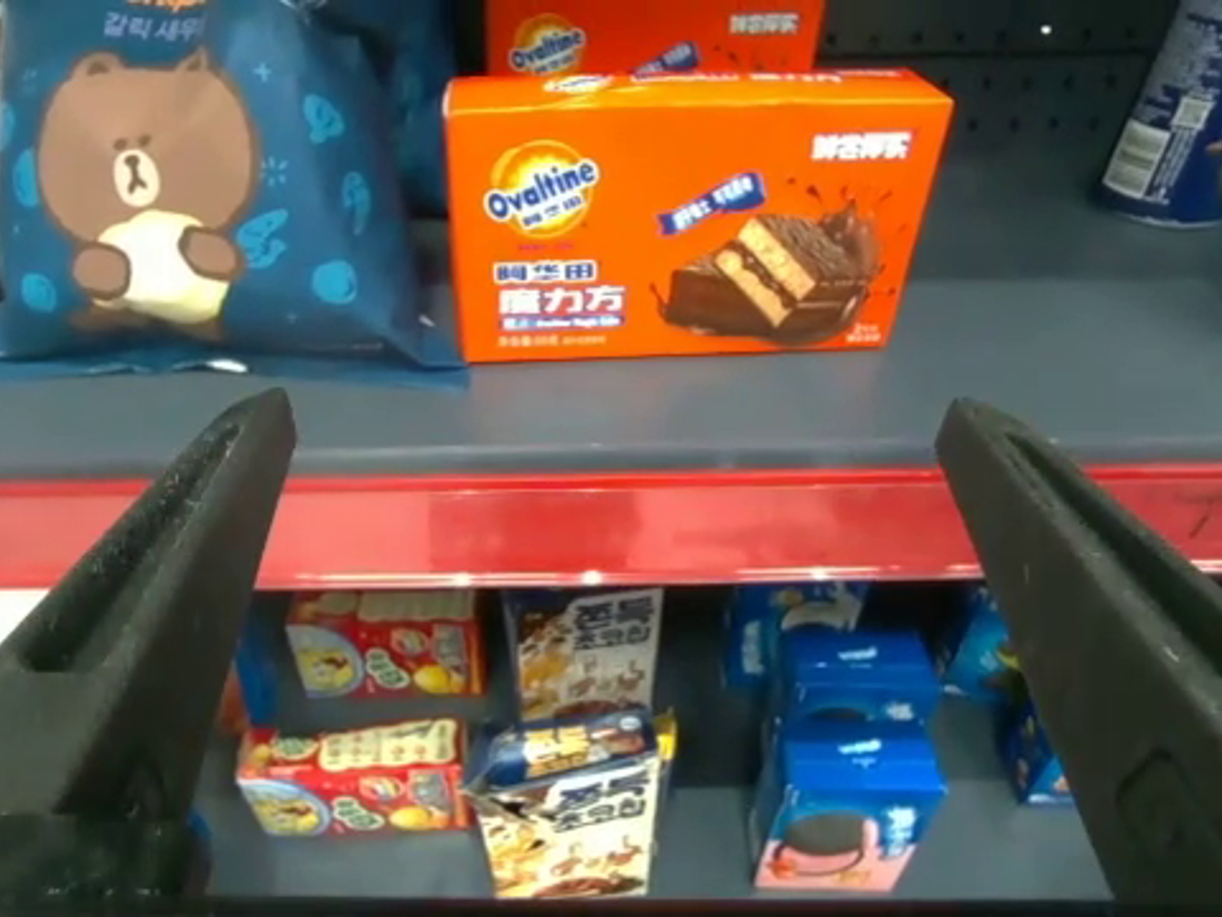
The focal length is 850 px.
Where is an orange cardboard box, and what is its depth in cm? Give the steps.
Location: (688, 207)
Edges: (452, 220), (923, 213)
Apparent span = √((923 − 452)² + (220 − 213)²) = 471 px
Physical span ≈ 17.2 cm
Depth = focal length × physical span / apparent span = 850 × 17.2 / 471 = 31.0 cm
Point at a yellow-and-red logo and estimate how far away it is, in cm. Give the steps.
Location: (540, 187)
Edges: (494, 164), (585, 210)
Apparent span = √((585 − 494)² + (210 − 164)²) = 102 px
Physical span ≈ 3.5 cm
Depth = focal length × physical span / apparent span = 850 × 3.5 / 102 = 29.2 cm
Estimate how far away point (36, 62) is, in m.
0.287
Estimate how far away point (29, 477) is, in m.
0.293
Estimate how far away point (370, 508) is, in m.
0.292
